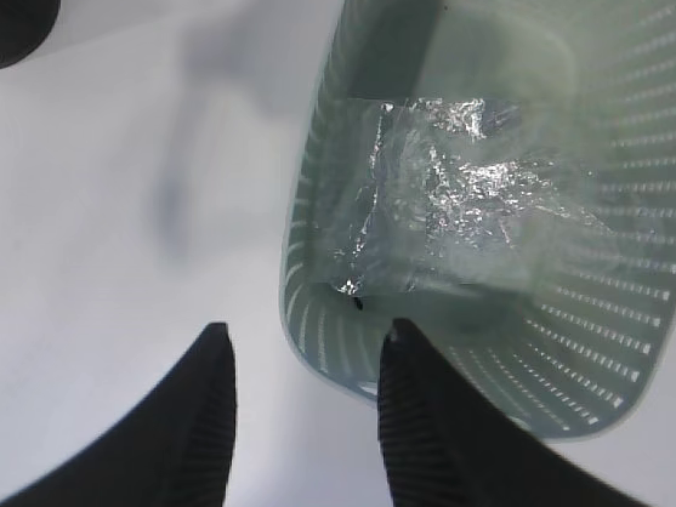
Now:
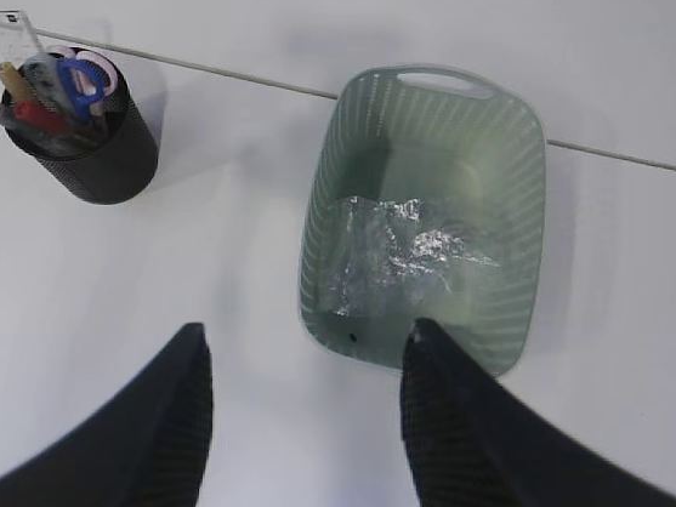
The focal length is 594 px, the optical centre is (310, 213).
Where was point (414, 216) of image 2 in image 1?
[471, 127]
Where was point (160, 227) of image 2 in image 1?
[65, 113]
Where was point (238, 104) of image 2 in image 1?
out of view
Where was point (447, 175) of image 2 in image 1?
[525, 54]
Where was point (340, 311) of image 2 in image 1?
[345, 284]
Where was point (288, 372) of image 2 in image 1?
[259, 345]
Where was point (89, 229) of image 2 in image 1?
out of view
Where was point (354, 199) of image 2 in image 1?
[383, 101]
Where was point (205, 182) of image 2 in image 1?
[138, 42]
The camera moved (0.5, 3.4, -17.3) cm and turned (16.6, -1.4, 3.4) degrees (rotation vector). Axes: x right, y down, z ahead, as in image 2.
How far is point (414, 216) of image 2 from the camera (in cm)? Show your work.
In image 1: (471, 127)
Lens distortion: small
With the camera's turn undone = (471, 127) rotated by (-16.6, 1.4, -3.4) degrees = (486, 290)
Shift in y = 290 − 216 = 74 px
Pixels from centre = 290 − 213 = 77 px
Depth = (focal length × move down − pixels from centre × move ahead) ÷ shift = (594 × 3.4 − 77 × (-17.3)) ÷ 74 = (2019.6 − (-1332.1)) ÷ 74 = 3351.7 ÷ 74 = 45.3 cm
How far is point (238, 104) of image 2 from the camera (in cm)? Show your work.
In image 1: out of view, so can't triangulate
Depth ≈ 51.1 cm
